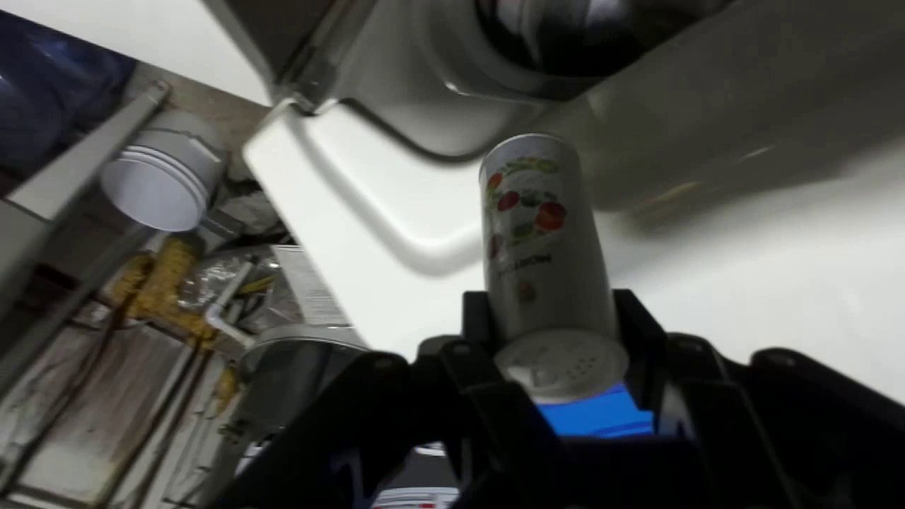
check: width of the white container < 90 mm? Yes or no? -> Yes
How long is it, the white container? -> About 91 mm.
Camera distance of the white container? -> Depth: 154 mm.
